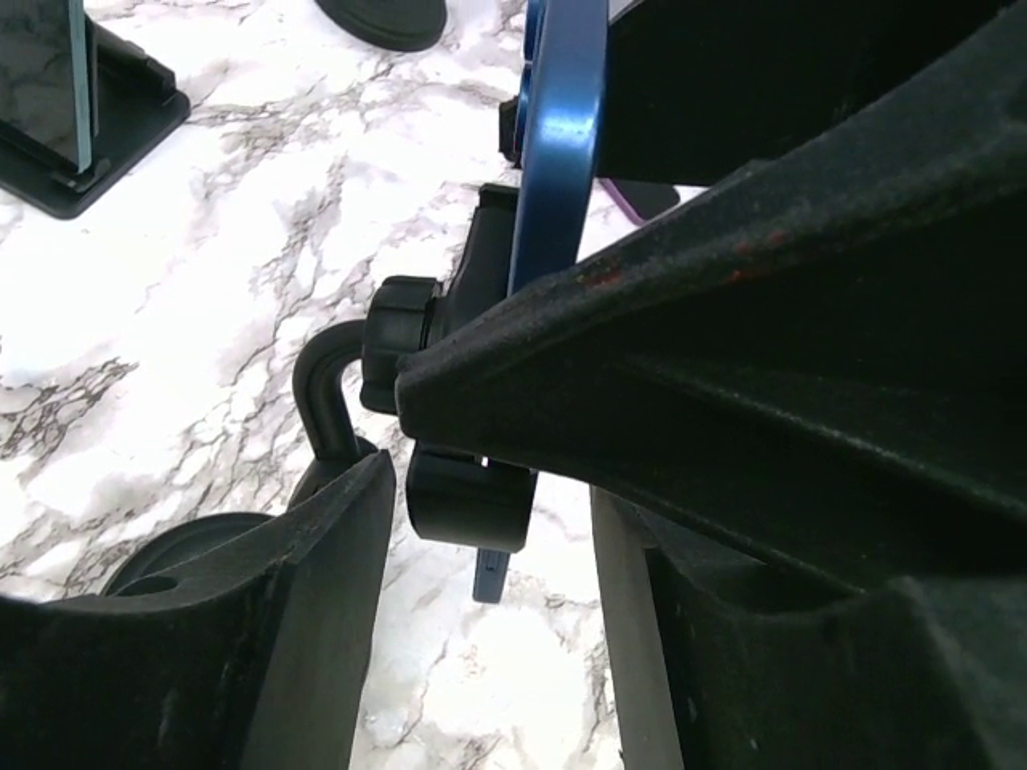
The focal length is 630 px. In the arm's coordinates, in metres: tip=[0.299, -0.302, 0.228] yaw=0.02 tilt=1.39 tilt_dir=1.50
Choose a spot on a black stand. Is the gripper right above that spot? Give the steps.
Black stand: pixel (140, 105)
Going straight down, the gripper lands at: (325, 609)
Gap right in the picture ≈ -0.150 m
Gap up in the picture ≈ 0.270 m
Picture right, in the arm's axes = (cos(yaw), sin(yaw)) = (cos(0.02), sin(0.02)) = (1.000, 0.020)
Picture up, in the arm's axes = (-sin(yaw), cos(yaw)) = (-0.020, 1.000)
Move = gap right × picture right + gap up × picture up = -0.150 × (1.000, 0.020) + 0.270 × (-0.020, 1.000) = (-0.155, 0.267) m
Goal = tip + move = (0.299, -0.302) + (-0.155, 0.267) = (0.144, -0.035) m
Distance to move = √((-0.155)² + 0.267²) = 0.309 m
Lined up (within 0.02 m)? 0.309 ≥ 0.02, so no
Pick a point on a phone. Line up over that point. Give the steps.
Phone: pixel (44, 47)
Going straight down, the gripper lands at: (325, 609)
Gap right in the picture ≈ -0.170 m
Gap up in the picture ≈ 0.212 m
Picture right, in the arm's axes = (cos(yaw), sin(yaw)) = (cos(0.02), sin(0.02)) = (1.000, 0.020)
Picture up, in the arm's axes = (-sin(yaw), cos(yaw)) = (-0.020, 1.000)
Move = gap right × picture right + gap up × picture up = -0.170 × (1.000, 0.020) + 0.212 × (-0.020, 1.000) = (-0.174, 0.209) m
Goal = tip + move = (0.299, -0.302) + (-0.174, 0.209) = (0.125, -0.093) m
Distance to move = √((-0.174)² + 0.209²) = 0.272 m
Lined up before the move (within 0.02 m)? 0.272 ≥ 0.02, so no
